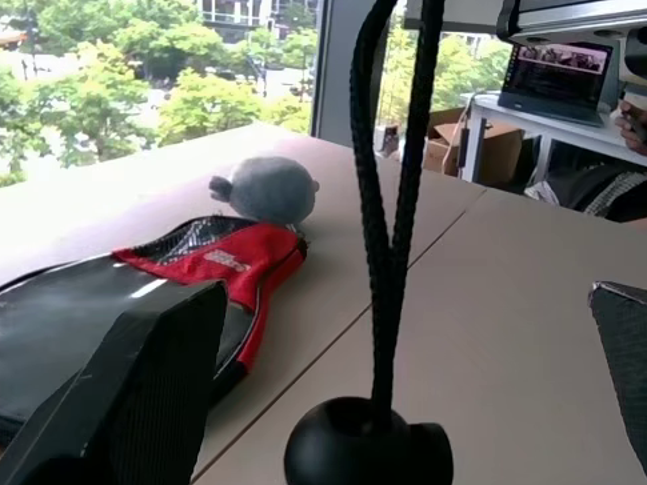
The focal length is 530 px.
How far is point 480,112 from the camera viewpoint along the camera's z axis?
1.30 m

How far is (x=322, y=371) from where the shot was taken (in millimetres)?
332

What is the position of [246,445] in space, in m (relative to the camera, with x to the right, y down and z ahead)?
(-0.040, 0.107, 0.273)

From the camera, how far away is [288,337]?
357 millimetres

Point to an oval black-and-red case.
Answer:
(94, 333)

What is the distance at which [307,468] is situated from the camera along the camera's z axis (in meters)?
0.09

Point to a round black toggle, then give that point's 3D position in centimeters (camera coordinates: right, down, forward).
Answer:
(359, 460), at (0.6, 3.5, 8.3)

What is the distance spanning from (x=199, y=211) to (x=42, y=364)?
23.8 cm

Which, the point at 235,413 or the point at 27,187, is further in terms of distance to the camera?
the point at 27,187

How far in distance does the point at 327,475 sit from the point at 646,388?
0.174 feet

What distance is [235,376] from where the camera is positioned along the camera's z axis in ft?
1.01

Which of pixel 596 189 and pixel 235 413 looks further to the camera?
pixel 596 189

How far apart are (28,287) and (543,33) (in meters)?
0.33

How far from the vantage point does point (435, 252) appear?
494mm

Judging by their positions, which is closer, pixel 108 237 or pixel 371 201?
pixel 371 201

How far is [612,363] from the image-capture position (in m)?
0.09

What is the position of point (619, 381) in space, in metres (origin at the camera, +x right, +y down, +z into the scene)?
(0.053, 0.025, 0.090)

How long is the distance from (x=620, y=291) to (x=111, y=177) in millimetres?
535

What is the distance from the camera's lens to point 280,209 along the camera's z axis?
1.552 ft
